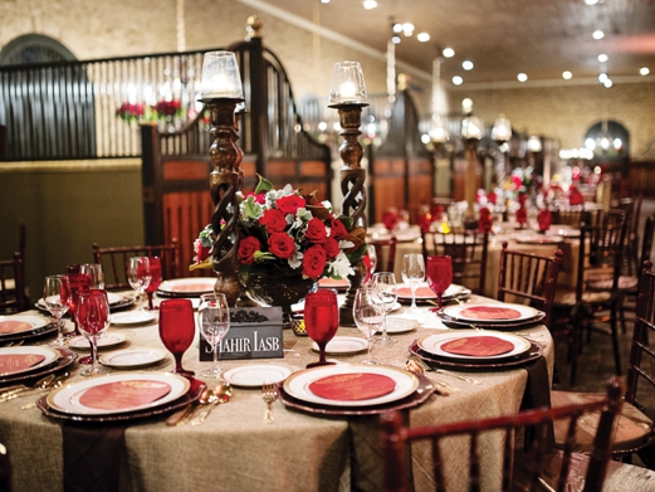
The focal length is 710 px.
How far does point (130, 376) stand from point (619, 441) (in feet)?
4.65

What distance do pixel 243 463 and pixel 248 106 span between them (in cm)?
422

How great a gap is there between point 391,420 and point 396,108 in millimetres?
8152

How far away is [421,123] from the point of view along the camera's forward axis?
17.7 meters

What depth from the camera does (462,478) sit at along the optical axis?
64.1 inches

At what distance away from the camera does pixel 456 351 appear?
1873mm

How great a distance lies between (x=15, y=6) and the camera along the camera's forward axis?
23.9ft

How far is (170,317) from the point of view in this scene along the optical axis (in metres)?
1.68

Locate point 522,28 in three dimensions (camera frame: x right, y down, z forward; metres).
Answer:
(3.63, -4.05, 13.05)

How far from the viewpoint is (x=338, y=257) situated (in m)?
2.18

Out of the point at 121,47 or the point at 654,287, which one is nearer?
the point at 654,287

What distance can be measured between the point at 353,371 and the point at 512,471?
17.7 inches

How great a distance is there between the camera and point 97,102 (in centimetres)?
805

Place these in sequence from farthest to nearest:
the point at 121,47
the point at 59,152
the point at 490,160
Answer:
the point at 490,160 → the point at 121,47 → the point at 59,152

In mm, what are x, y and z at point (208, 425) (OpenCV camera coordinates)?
(-243, 367, 1445)

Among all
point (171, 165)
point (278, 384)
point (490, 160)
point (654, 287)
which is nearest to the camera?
point (278, 384)

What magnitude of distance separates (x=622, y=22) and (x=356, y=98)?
12046 mm

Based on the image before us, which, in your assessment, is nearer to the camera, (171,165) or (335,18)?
(171,165)

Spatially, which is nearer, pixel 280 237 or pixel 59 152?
pixel 280 237

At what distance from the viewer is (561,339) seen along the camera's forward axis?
504cm

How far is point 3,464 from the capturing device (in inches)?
39.9

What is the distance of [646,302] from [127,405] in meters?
1.76

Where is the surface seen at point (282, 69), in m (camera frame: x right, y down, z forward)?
(-0.35, -1.37, 5.52)
